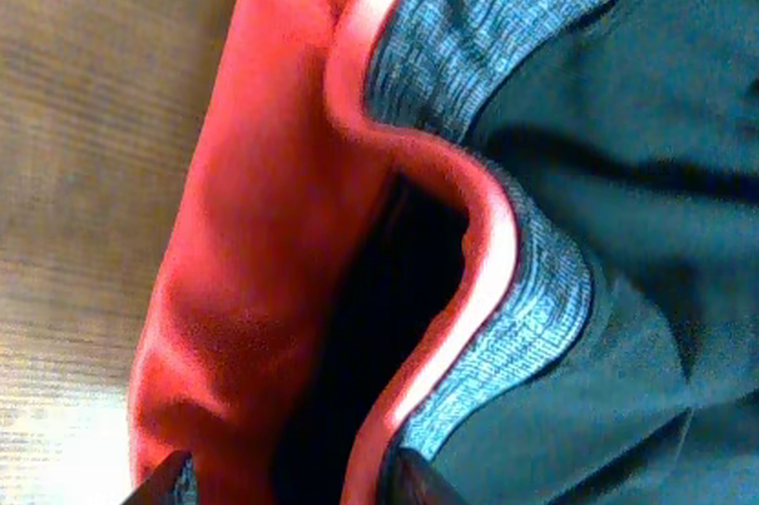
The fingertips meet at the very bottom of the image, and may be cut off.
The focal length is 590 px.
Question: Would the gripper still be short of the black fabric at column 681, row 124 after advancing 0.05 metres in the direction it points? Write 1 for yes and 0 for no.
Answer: 1

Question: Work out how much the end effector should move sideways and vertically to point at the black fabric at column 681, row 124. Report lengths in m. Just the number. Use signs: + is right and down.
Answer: [0.110, -0.036]

